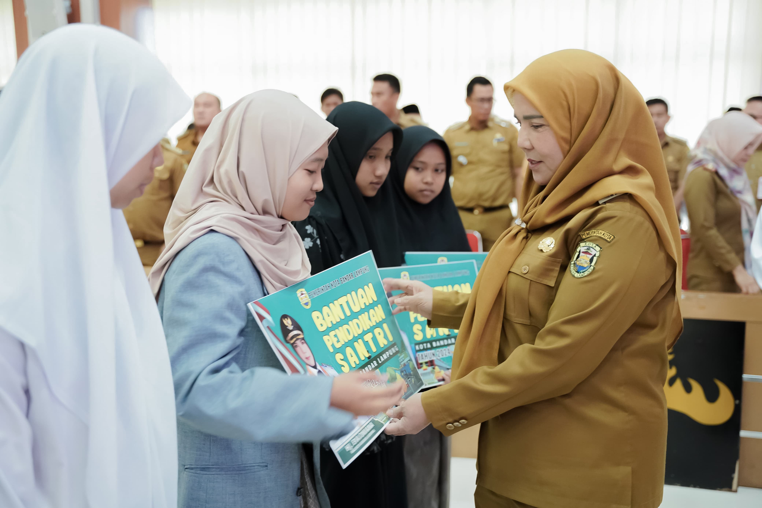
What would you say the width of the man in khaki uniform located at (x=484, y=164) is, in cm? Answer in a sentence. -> The man in khaki uniform located at (x=484, y=164) is approximately 37 centimeters in width.
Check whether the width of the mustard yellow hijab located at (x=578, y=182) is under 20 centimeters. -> No
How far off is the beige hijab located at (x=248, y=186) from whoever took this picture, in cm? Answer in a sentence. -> The beige hijab located at (x=248, y=186) has a depth from the camera of 151 centimeters.
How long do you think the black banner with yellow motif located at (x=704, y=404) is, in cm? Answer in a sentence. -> At its longest, the black banner with yellow motif located at (x=704, y=404) measures roughly 54 centimeters.
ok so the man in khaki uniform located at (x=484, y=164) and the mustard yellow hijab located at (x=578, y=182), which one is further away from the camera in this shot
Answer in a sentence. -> Between the man in khaki uniform located at (x=484, y=164) and the mustard yellow hijab located at (x=578, y=182), the greater distance from the camera belongs to the man in khaki uniform.
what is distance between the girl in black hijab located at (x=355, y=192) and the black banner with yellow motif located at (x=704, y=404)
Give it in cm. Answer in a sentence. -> The straight-line distance between the girl in black hijab located at (x=355, y=192) and the black banner with yellow motif located at (x=704, y=404) is 144 centimeters.
